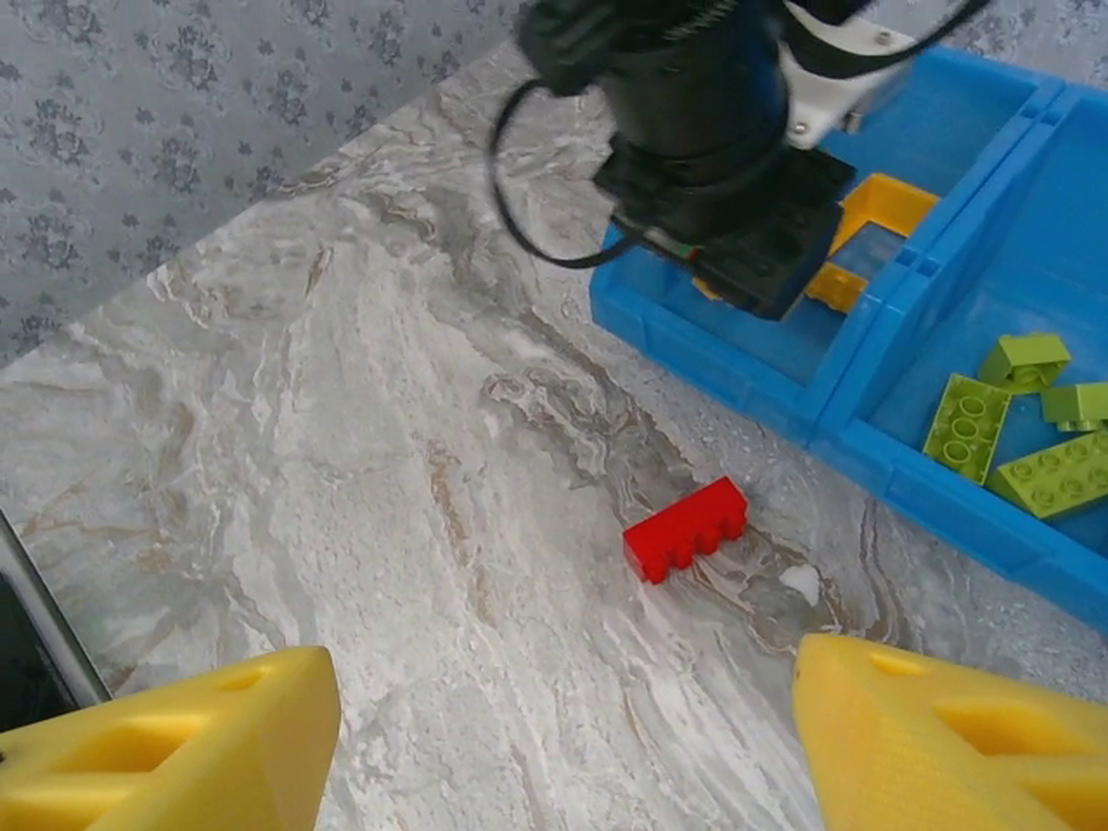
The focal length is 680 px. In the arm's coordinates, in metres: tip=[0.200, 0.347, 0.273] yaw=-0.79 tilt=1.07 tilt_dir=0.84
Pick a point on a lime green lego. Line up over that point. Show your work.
Lime green lego: at (972, 414)
Going straight down, the gripper lands at: (633, 824)
Gap right in the image ≈ 0.197 m
Gap up in the image ≈ 0.182 m
Image right, in the arm's axes = (cos(yaw), sin(yaw)) = (cos(-0.79), sin(-0.79)) = (0.704, -0.710)
Image up, in the arm's axes = (-sin(yaw), cos(yaw)) = (0.710, 0.704)
Move = gap right · image right + gap up · image up = 0.197 · (0.704, -0.710) + 0.182 · (0.710, 0.704) = (0.268, -0.012) m
New position = tip + move = (0.200, 0.347) + (0.268, -0.012) = (0.468, 0.335) m
Length of the move = √(0.268² + (-0.012)²) = 0.268 m
Lined up to begin with (within 0.02 m)? 0.268 ≥ 0.02, so no
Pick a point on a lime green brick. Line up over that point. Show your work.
Lime green brick: at (1075, 407)
Going straight down, the gripper lands at: (633, 824)
Gap right in the image ≈ 0.247 m
Gap up in the image ≈ 0.179 m
Image right, in the arm's axes = (cos(yaw), sin(yaw)) = (cos(-0.79), sin(-0.79)) = (0.704, -0.710)
Image up, in the arm's axes = (-sin(yaw), cos(yaw)) = (0.710, 0.704)
Move = gap right · image right + gap up · image up = 0.247 · (0.704, -0.710) + 0.179 · (0.710, 0.704) = (0.301, -0.049) m
New position = tip + move = (0.200, 0.347) + (0.301, -0.049) = (0.501, 0.298) m
Length of the move = √(0.301² + (-0.049)²) = 0.305 m
Lined up to begin with (within 0.02 m)? 0.305 ≥ 0.02, so no
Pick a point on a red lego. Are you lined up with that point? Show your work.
Red lego: at (689, 528)
Going straight down, the gripper lands at: (633, 824)
Gap right in the image ≈ 0.040 m
Gap up in the image ≈ 0.125 m
Image right, in the arm's axes = (cos(yaw), sin(yaw)) = (cos(-0.79), sin(-0.79)) = (0.704, -0.710)
Image up, in the arm's axes = (-sin(yaw), cos(yaw)) = (0.710, 0.704)
Move = gap right · image right + gap up · image up = 0.040 · (0.704, -0.710) + 0.125 · (0.710, 0.704) = (0.117, 0.060) m
New position = tip + move = (0.200, 0.347) + (0.117, 0.060) = (0.317, 0.407) m
Length of the move = √(0.117² + 0.060²) = 0.131 m
Lined up (within 0.02 m)? 0.131 ≥ 0.02, so no
